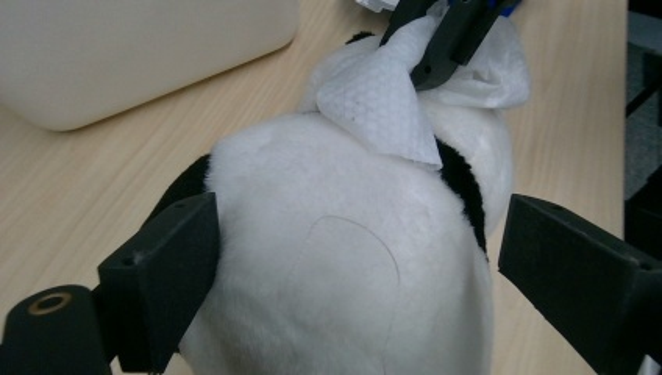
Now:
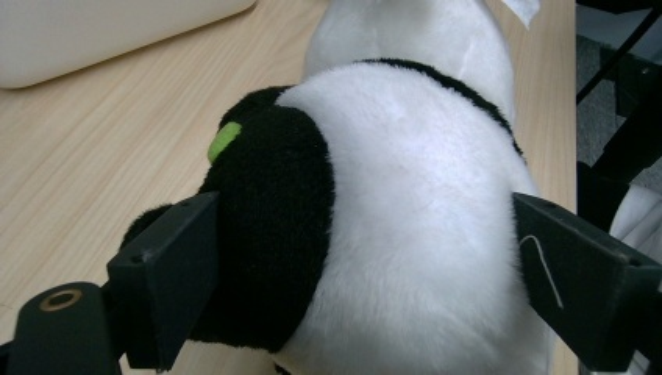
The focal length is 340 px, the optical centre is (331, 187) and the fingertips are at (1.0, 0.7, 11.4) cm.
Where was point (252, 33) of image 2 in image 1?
[289, 71]
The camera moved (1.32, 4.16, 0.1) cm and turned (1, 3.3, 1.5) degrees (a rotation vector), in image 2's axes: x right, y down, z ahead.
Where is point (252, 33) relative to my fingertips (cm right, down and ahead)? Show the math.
Match in image 1: (289, 71)
Lens distortion: small
With the camera's turn undone = (289, 71) rotated by (-1, -3.3, -1.5) degrees = (266, 78)
Shift in y = 78 - 33 = 45 px
Pixels from centre = 78 - 187 = -109 px
Depth = (focal length * move down - pixels from centre * move ahead) / shift = (340 * 4.16 - (-109) * 0.1) / 45 = (1414.4 - (-10.9)) / 45 = 1425.3 / 45 = 31.7 cm
Right of the camera = (x - centre x) * depth / focal length = (252 - 331) * 31.7 / 340 = -7.4 cm
Down from the camera = (y - centre y) * depth / focal length = (33 - 187) * 31.7 / 340 = -14.4 cm
Offset = (right, down, depth) - fingertips = (-7.4, -14.4, 31.7) - (1.0, 0.7, 11.4) = (-8.4, -15.1, 20.3) cm
Would closing now pinch that exact spot? no
